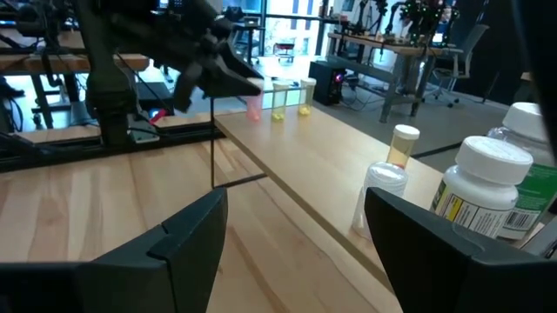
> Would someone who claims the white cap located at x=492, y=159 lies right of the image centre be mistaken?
no
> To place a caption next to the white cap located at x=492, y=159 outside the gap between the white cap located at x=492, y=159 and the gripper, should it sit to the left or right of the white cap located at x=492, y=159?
right
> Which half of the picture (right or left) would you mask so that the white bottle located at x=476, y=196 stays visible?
left
